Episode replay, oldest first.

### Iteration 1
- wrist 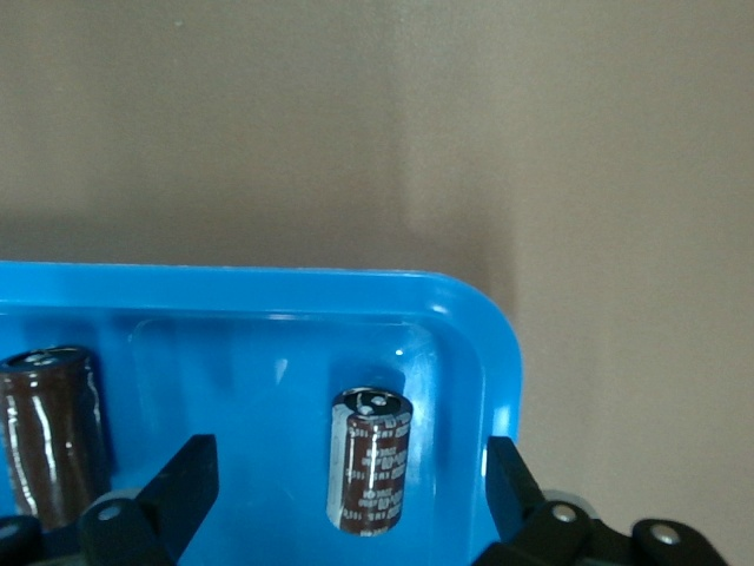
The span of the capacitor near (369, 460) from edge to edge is 27 millimetres.

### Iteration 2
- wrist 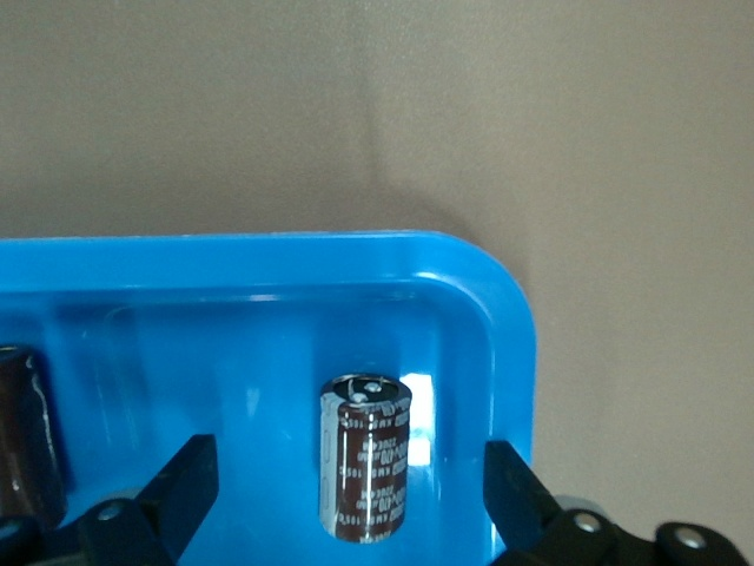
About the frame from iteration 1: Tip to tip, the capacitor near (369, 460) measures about 52 millimetres.
